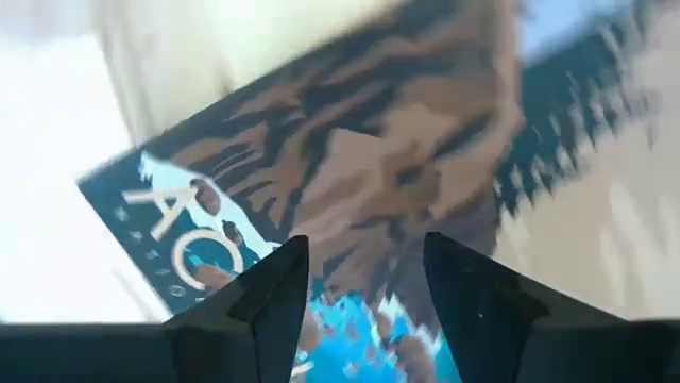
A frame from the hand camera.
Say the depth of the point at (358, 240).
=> Approx. 5.4 inches
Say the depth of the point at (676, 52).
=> Approx. 4.2 inches
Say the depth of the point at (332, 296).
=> Approx. 5.8 inches
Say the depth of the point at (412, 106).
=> Approx. 4.7 inches
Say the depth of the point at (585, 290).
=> Approx. 5.5 inches
